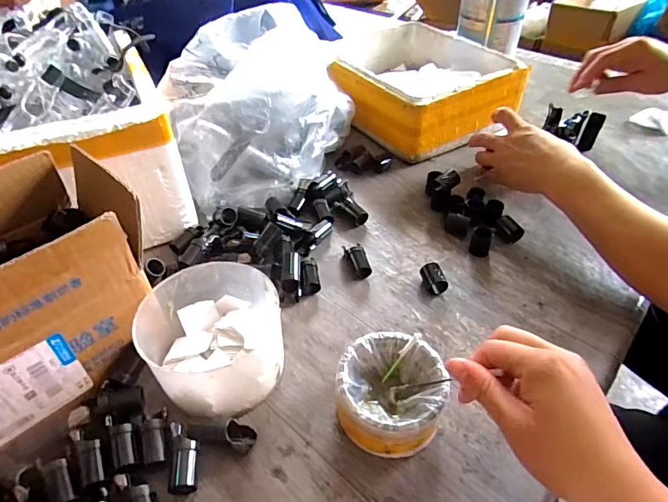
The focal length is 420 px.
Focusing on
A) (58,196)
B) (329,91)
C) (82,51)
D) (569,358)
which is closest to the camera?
(569,358)

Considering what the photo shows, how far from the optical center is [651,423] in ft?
1.76

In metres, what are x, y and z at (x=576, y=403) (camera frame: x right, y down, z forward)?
(0.139, 0.087, 0.244)

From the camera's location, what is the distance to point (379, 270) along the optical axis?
482mm

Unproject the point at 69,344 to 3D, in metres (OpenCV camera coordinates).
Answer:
(-0.203, 0.071, 0.325)

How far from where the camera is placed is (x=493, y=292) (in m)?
0.45

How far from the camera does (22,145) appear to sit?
1.265 feet

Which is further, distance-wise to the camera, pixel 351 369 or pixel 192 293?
pixel 192 293

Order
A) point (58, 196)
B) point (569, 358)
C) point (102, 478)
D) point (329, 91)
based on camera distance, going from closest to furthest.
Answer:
point (569, 358) → point (102, 478) → point (58, 196) → point (329, 91)

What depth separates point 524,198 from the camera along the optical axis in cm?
56.5

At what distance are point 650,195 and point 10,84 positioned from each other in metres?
0.80

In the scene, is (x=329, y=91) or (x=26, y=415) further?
(x=329, y=91)

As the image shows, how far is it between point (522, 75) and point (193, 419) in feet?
2.08

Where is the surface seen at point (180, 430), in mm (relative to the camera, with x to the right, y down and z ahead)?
(-120, 139, 331)

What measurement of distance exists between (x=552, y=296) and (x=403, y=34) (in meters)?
0.57

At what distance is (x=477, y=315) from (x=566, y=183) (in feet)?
0.59

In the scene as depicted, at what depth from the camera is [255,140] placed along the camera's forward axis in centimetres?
51.8

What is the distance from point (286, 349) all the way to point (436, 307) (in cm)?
16.0

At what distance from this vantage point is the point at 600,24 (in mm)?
1765

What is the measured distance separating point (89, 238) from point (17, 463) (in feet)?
0.62

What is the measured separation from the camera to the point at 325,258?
1.623 feet

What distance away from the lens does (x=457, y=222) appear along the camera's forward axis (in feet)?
1.69

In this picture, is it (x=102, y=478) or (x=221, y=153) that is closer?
(x=102, y=478)
